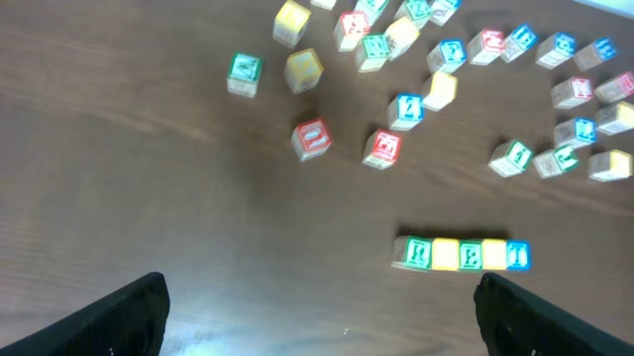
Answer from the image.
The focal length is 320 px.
Teleop here, how wide is the green-framed cube at (245, 68) so I can set the jaws? A rough figure will do.
3 cm
Depth of the red-lettered cube at (311, 139) from the viewer? A rough figure will do.
34 cm
